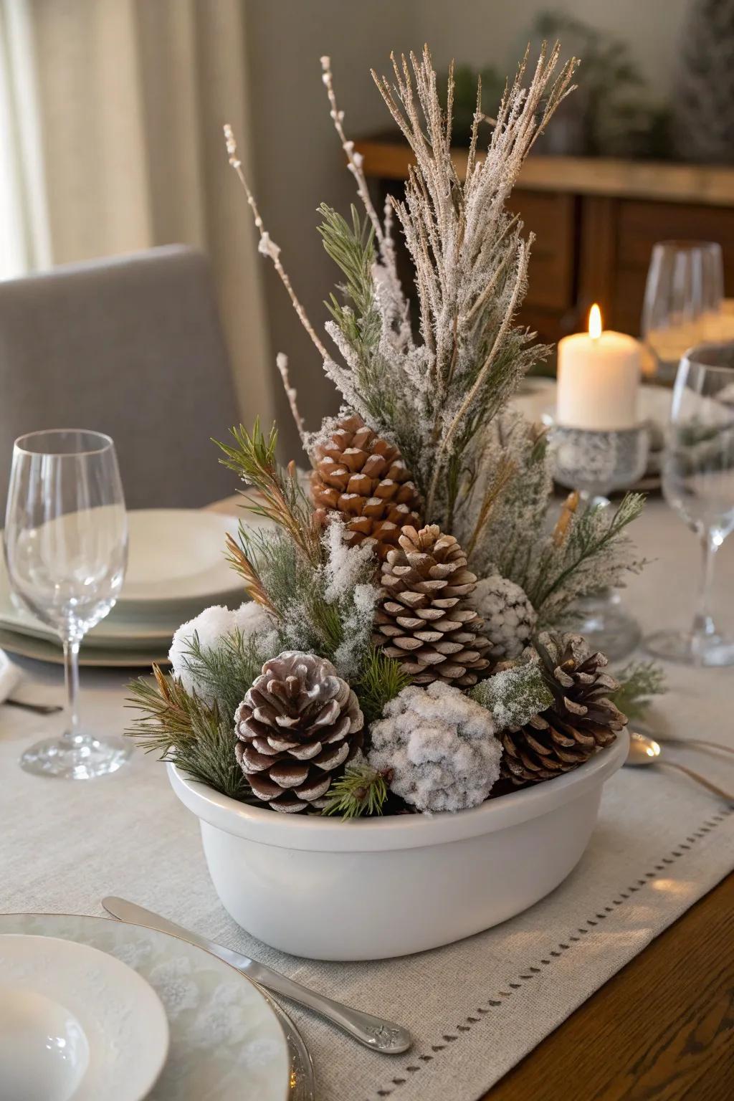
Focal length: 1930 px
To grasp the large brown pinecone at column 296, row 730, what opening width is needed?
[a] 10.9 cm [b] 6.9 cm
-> [b]
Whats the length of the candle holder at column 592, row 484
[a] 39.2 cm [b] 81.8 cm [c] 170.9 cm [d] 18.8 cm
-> [d]
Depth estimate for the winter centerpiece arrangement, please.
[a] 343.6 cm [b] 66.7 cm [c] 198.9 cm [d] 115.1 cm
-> [d]
